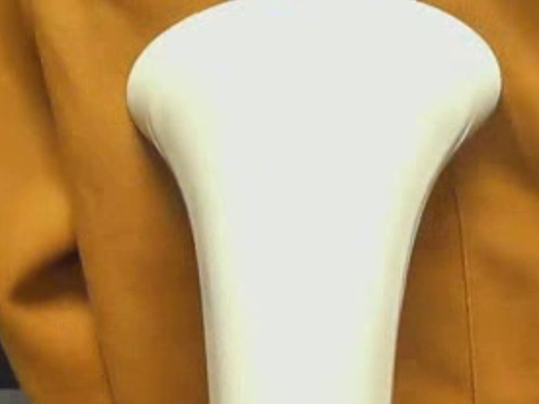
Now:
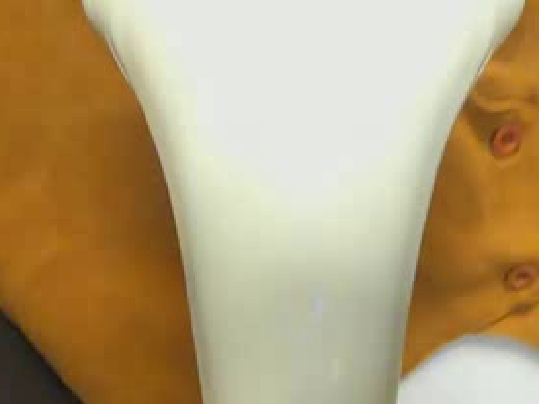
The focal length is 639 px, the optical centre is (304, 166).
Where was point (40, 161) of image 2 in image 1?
out of view
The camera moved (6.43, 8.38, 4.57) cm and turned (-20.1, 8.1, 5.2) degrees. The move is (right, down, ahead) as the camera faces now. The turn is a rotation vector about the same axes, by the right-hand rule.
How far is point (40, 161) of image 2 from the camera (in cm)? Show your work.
Same point in image 1: out of view, so can't triangulate
Depth: about 21.8 cm
